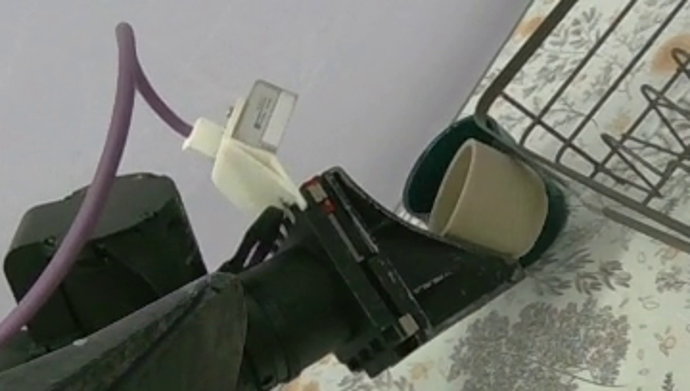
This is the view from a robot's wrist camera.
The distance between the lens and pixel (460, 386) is 560 millimetres.
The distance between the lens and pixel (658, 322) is 454 millimetres.
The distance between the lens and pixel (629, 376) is 448 millimetres.
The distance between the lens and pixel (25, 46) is 740 millimetres.
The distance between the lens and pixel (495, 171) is 468 millimetres.
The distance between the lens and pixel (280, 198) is 423 millimetres.
